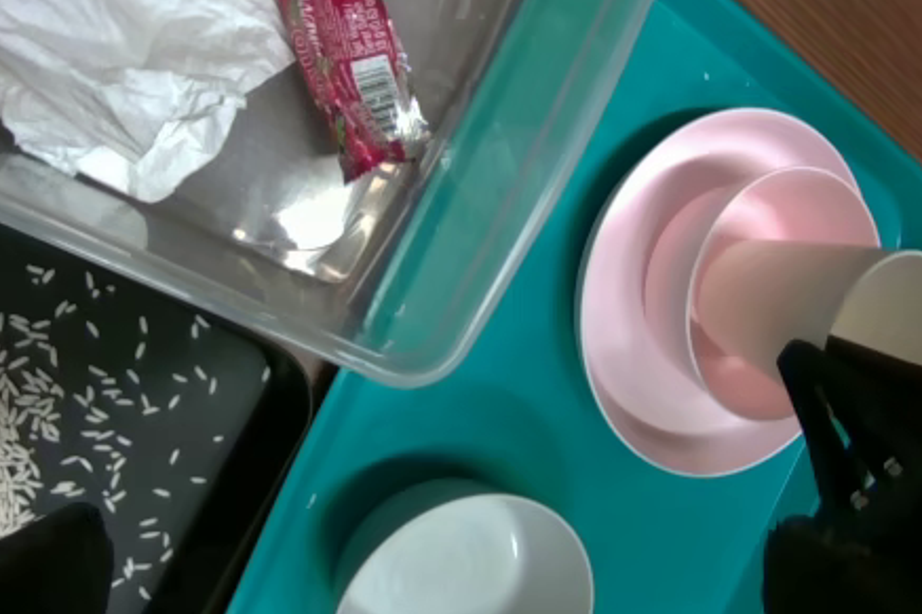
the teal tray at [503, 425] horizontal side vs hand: right
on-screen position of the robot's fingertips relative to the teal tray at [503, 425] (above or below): below
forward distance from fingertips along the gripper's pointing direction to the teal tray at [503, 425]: 20 cm
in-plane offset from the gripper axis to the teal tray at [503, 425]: 3 cm to the right, 13 cm down
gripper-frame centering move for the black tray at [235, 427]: 8 cm to the left, 10 cm down
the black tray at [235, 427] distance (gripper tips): 20 cm
